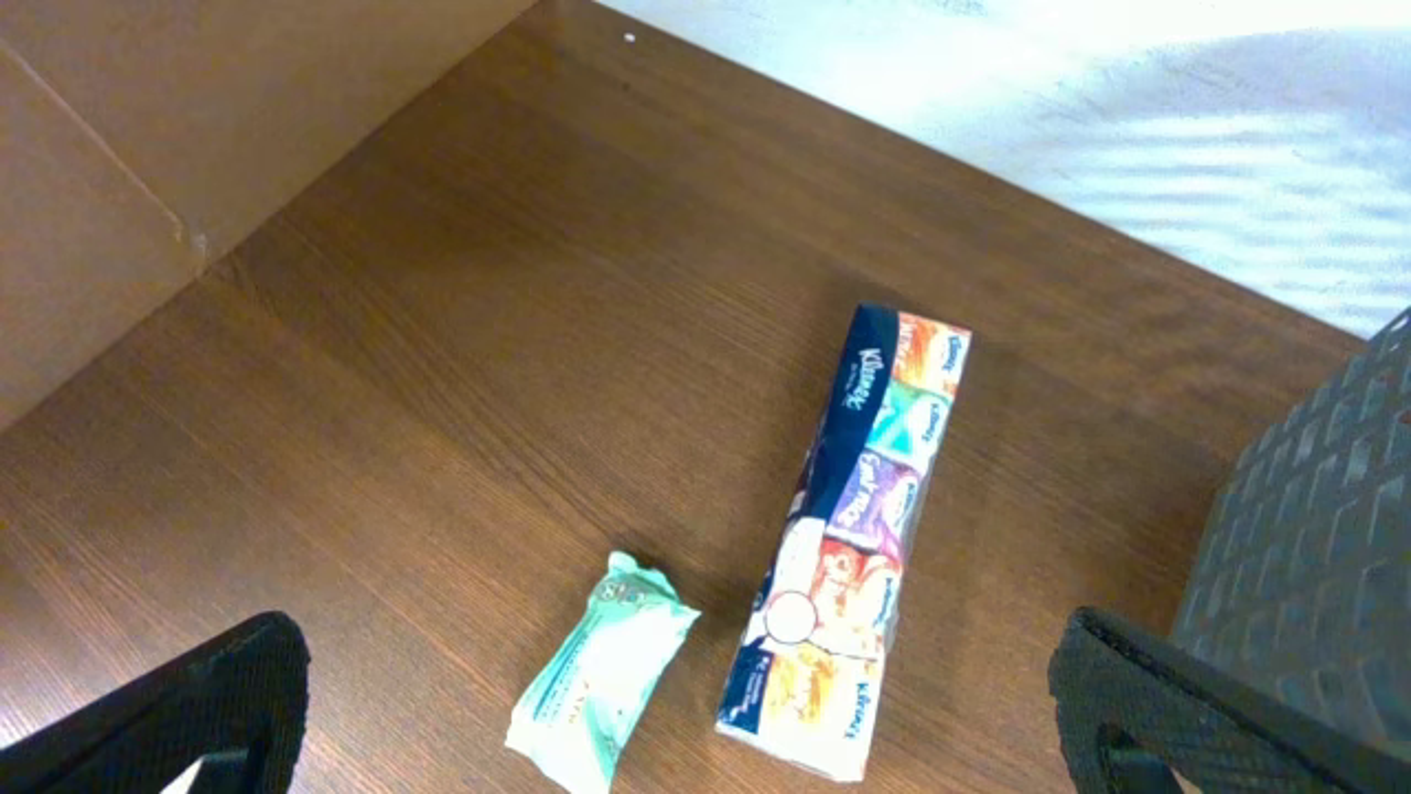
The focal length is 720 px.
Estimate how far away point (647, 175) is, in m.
0.590
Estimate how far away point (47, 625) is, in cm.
42.9
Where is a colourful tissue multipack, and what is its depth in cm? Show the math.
Location: (810, 660)
Edge pixels: (785, 525), (907, 555)
Apparent size = √((907 - 785)² + (555 - 525)²) = 126 px
True size ≈ 6.7 cm
Depth = focal length × true size / apparent size = 720 × 6.7 / 126 = 38.3 cm
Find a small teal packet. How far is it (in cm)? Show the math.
Location: (580, 704)
Edge pixels: (558, 651), (646, 697)
Apparent size = √((646 - 558)² + (697 - 651)²) = 99 px
True size ≈ 5.4 cm
Depth = focal length × true size / apparent size = 720 × 5.4 / 99 = 39.3 cm
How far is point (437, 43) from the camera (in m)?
0.629
